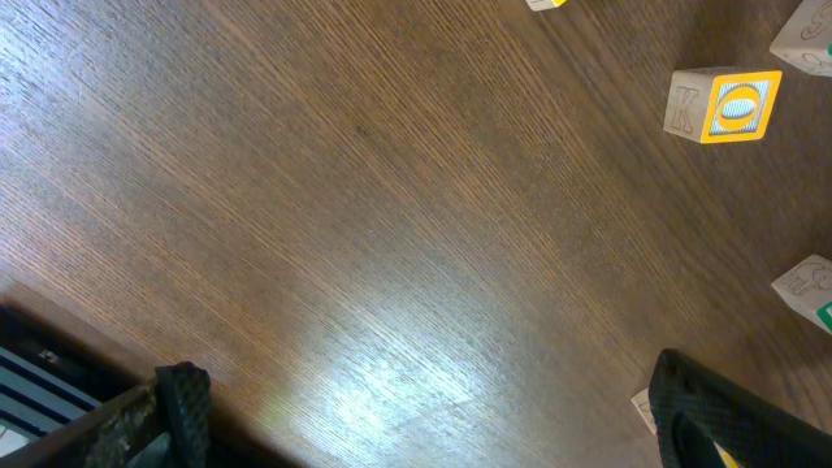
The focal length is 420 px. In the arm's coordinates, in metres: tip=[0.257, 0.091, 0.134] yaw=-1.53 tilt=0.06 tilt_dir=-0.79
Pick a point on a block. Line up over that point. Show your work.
Block: at (720, 99)
Where the gripper would land: (403, 187)
Offset right in the image ~ 0.141 m
Offset up in the image ~ 0.050 m
Image right, in the arm's axes = (cos(yaw), sin(yaw)) = (cos(-1.53), sin(-1.53)) = (0.041, -0.999)
Image up, in the arm's axes = (-sin(yaw), cos(yaw)) = (0.999, 0.041)
Move = offset right * image right + offset up * image up = 0.141 * (0.041, -0.999) + 0.050 * (0.999, 0.041) = (0.056, -0.139) m
Target = tip + move = (0.257, 0.091) + (0.056, -0.139) = (0.313, -0.048) m
Length of the move = sqrt(0.056**2 + (-0.139)**2) = 0.150 m
Lined up to begin with (within 0.02 m)? 0.150 >= 0.02, so no
